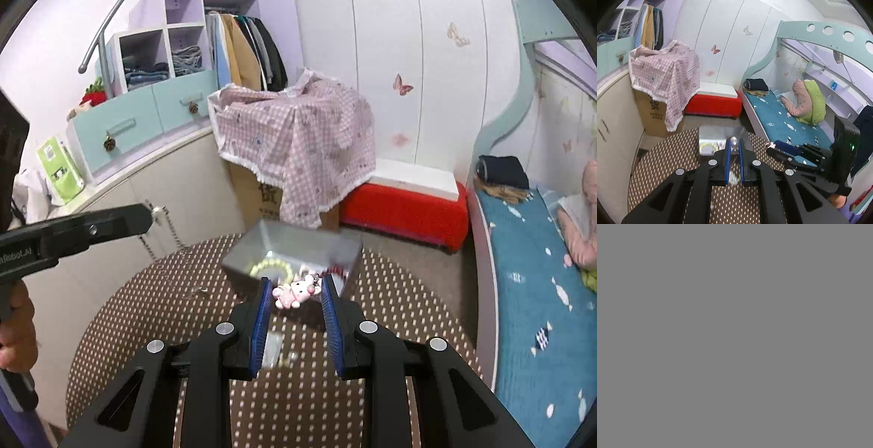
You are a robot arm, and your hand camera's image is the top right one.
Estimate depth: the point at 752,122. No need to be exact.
1.2 meters

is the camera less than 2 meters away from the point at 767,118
Yes

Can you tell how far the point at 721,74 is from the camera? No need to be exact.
1.5 meters

